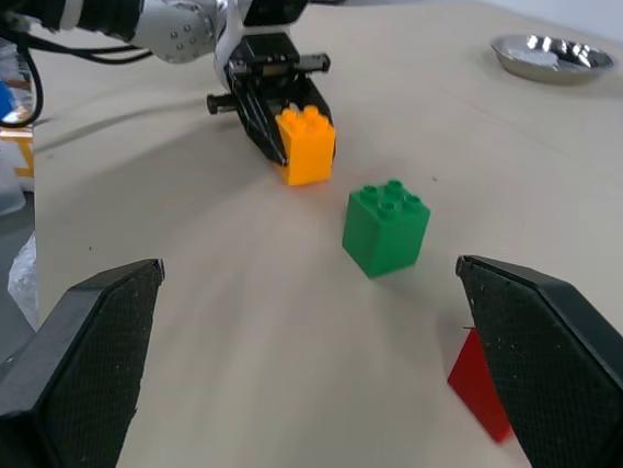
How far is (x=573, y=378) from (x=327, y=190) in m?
0.242

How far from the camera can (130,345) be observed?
0.079 meters

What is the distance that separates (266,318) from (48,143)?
0.244 m

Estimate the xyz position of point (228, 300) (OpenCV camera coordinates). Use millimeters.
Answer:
(-43, 34, 220)

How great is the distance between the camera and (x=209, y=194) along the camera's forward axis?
0.290m

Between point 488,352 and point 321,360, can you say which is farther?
point 321,360

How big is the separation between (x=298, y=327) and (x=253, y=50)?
203 millimetres

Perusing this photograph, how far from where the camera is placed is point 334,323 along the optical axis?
0.700 feet

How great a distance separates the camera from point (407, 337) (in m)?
0.209

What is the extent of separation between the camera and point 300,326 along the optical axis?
0.692ft

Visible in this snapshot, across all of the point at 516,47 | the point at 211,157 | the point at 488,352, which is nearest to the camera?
the point at 488,352

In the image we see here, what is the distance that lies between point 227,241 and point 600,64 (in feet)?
1.694

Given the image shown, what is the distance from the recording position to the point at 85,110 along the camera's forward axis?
37.4 centimetres

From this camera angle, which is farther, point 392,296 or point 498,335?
point 392,296

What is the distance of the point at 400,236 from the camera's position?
22.6 centimetres

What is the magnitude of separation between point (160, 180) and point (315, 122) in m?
0.116

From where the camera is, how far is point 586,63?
1.743 feet

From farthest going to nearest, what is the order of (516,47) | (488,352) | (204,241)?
(516,47) > (204,241) > (488,352)

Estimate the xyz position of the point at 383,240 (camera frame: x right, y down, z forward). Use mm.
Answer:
(37, 3, 223)

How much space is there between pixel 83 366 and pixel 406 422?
0.146 metres

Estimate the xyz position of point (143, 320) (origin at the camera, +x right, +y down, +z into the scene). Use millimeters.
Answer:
(-34, 18, 86)

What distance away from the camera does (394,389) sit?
0.186 m

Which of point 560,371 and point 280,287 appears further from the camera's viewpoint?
point 280,287
